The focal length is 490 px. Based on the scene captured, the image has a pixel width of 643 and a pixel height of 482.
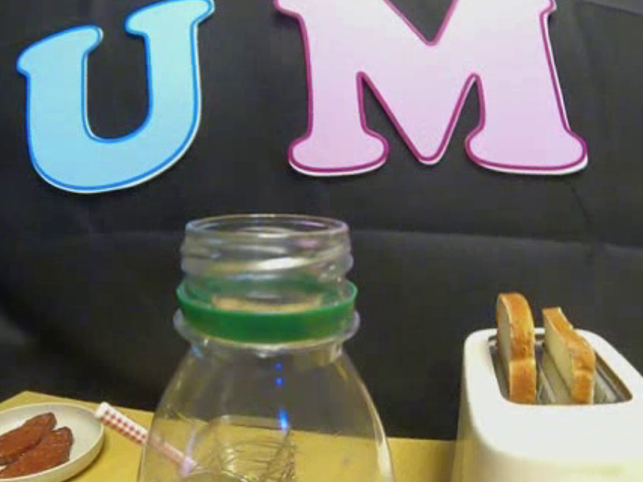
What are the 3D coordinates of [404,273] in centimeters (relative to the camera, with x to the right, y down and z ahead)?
(9.4, 4.0, 55.4)

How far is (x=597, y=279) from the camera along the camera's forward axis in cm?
51.6

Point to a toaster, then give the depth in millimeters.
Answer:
(556, 461), 195 millimeters

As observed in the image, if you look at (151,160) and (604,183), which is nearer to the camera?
(604,183)

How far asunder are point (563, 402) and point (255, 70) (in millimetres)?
521

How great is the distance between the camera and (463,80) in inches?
20.98

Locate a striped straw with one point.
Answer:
[137, 434]

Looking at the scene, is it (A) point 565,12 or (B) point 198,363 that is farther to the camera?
(A) point 565,12

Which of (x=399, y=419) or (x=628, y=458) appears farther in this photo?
(x=399, y=419)

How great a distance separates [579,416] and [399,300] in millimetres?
341

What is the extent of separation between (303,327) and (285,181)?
0.502 metres

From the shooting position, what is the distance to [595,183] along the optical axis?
513mm

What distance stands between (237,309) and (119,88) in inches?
25.13

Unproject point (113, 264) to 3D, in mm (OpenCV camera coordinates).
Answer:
(-277, 28, 622)

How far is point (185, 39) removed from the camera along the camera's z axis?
1.931 ft

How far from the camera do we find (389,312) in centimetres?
55.8

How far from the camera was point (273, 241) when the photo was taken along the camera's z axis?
84mm

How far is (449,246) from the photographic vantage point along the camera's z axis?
1.786 feet

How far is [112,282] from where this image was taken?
62.6 centimetres
